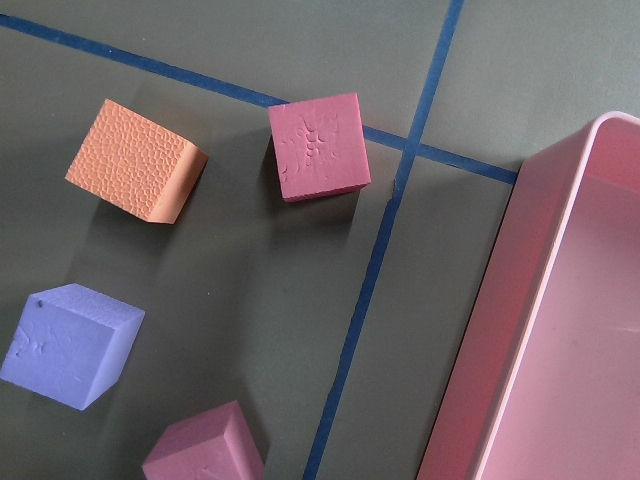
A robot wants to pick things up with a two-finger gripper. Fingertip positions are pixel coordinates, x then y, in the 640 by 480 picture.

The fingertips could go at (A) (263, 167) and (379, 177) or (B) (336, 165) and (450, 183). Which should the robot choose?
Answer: A

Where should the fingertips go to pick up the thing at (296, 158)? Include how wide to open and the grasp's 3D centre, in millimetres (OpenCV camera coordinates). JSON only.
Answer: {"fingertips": [[263, 162], [374, 143]], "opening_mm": 81, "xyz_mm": [-2, -62, 334]}

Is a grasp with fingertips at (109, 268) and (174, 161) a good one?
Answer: No

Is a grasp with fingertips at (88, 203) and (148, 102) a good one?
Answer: Yes

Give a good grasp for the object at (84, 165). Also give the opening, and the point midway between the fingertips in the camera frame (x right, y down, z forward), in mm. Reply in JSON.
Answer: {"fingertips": [[115, 212], [172, 119]], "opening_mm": 77, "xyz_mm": [-126, -52, 328]}

